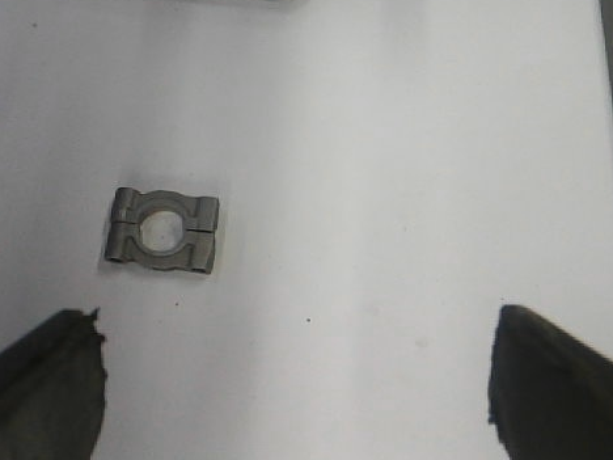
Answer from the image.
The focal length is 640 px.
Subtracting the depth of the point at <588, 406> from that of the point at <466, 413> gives 22.8 centimetres.
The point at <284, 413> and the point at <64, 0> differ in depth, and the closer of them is the point at <284, 413>.
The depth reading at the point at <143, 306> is 31.7 centimetres.
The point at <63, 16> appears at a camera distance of 36.6 centimetres.
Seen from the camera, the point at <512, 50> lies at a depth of 37.8 centimetres.
